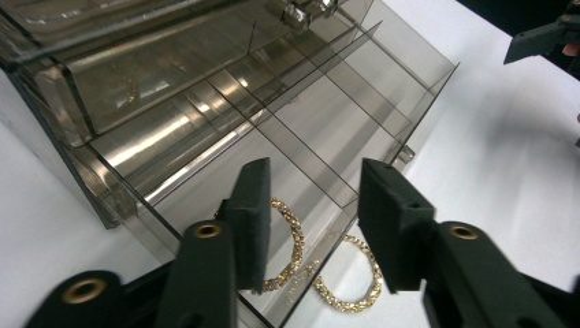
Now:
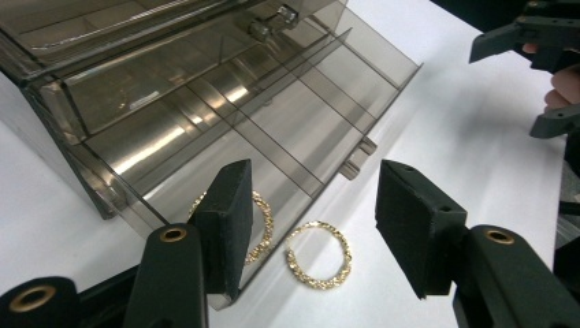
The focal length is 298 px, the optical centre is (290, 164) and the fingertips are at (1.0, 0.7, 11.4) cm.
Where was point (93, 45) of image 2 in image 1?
[104, 22]
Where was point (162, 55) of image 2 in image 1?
[178, 40]
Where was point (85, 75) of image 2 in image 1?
[93, 61]
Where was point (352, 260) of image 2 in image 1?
[382, 279]
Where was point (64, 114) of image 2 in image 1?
[66, 107]
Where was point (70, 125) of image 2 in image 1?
[72, 121]
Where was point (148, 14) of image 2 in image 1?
out of view
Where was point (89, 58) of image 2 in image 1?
[99, 38]
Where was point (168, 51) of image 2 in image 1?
[187, 36]
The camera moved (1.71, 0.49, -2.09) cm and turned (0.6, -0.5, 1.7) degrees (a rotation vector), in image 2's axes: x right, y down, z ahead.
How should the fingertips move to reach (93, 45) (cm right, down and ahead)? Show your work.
In image 1: (104, 22)
Lens distortion: small
Without the rotation = (104, 22) rotated by (-0.6, 0.5, -1.7) degrees = (104, 32)
Shift in y = 32 - 45 = -13 px
Pixels from centre = 32 - 164 = -132 px
Depth = (focal length * move down - pixels from centre * move ahead) / shift = (298 * 0.49 - (-132) * (-2.09)) / (-13) = (146.02 - 275.88) / (-13) = -129.86 / (-13) = 10.0 cm
Right of the camera = (x - centre x) * depth / focal length = (93 - 290) * 10.0 / 298 = -6.6 cm
Down from the camera = (y - centre y) * depth / focal length = (45 - 164) * 10.0 / 298 = -4.0 cm
Offset = (right, down, depth) - fingertips = (-6.6, -4.0, 10.0) - (1.0, 0.7, 11.4) = (-7.6, -4.7, -1.4) cm
Between the fingers? no
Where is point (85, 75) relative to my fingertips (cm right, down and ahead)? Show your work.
In image 1: (93, 61)
Lens distortion: small
Without the rotation = (93, 61) rotated by (-0.6, 0.5, -1.7) degrees = (94, 71)
Shift in x = 94 - 85 = 9 px, too small to triangulate
Estimated depth ≈ 9.8 cm
Right of the camera = (x - centre x) * depth / focal length = (85 - 290) * 9.8 / 298 = -6.7 cm
Down from the camera = (y - centre y) * depth / focal length = (75 - 164) * 9.8 / 298 = -2.9 cm
Offset = (right, down, depth) - fingertips = (-6.7, -2.9, 9.8) - (1.0, 0.7, 11.4) = (-7.7, -3.6, -1.6) cm
Between the fingers? no
